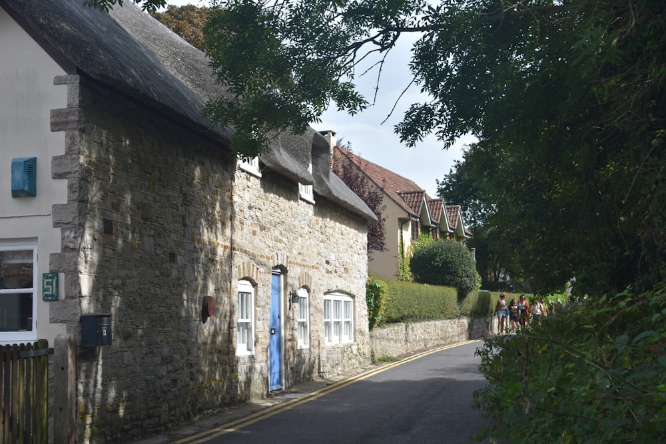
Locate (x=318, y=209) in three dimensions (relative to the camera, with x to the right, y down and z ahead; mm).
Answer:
(-356, -314, 18297)

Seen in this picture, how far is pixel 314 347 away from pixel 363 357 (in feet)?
12.8

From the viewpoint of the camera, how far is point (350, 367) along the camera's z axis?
65.8ft

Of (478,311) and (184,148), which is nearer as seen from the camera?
(184,148)

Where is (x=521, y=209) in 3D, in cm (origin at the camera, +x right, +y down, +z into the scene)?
(273, -18, 1064)

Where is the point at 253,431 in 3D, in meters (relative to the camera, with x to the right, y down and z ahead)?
(-1.10, 2.90, 10.21)

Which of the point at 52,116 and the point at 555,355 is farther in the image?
the point at 52,116

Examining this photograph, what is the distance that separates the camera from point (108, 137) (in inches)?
380

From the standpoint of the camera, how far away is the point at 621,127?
26.2 feet

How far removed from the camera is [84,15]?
10.5m

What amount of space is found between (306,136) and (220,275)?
18.4 ft

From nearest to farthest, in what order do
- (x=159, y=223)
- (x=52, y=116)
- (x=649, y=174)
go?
(x=649, y=174), (x=52, y=116), (x=159, y=223)

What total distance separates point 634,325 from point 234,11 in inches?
276

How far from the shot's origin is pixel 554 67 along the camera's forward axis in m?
8.88

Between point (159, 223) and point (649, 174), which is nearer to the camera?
point (649, 174)

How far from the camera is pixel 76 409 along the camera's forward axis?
339 inches

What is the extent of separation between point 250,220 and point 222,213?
1213 millimetres

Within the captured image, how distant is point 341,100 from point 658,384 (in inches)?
328

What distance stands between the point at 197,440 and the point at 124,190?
3466 mm

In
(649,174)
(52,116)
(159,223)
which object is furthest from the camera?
(159,223)

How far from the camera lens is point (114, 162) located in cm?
979

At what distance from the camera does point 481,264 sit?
186 ft

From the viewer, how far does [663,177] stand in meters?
7.41
